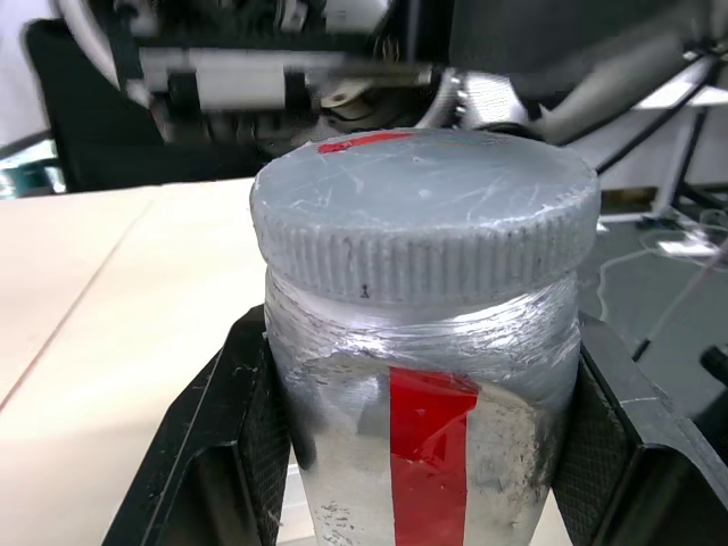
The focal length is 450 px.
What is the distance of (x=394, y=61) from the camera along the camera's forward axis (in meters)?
0.084

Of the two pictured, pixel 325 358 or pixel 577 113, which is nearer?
pixel 325 358

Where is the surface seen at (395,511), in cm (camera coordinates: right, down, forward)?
(0.5, 3.8, 7.1)

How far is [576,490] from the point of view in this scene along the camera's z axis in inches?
2.75

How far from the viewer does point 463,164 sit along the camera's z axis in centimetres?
6.7

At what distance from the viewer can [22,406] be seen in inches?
11.24

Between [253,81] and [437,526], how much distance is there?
0.081 meters

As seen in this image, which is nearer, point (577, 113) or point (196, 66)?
point (196, 66)

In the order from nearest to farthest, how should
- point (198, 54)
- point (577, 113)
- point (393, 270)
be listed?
1. point (393, 270)
2. point (198, 54)
3. point (577, 113)

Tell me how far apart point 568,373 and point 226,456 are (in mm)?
49

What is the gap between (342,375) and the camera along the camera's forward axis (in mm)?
62

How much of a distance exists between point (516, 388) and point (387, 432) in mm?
19

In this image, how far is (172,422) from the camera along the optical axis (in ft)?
0.204

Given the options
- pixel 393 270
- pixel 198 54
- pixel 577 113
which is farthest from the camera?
pixel 577 113

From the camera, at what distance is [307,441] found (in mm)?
72

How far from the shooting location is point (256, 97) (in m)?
0.080

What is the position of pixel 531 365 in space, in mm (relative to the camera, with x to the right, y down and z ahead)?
(23, 12, 61)

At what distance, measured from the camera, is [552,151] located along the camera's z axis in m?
0.070

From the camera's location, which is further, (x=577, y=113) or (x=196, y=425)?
(x=577, y=113)

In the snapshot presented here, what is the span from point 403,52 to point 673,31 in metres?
0.046

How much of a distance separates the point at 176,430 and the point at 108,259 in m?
0.447

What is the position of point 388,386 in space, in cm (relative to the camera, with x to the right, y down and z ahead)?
(0.3, 1.5, 6.0)
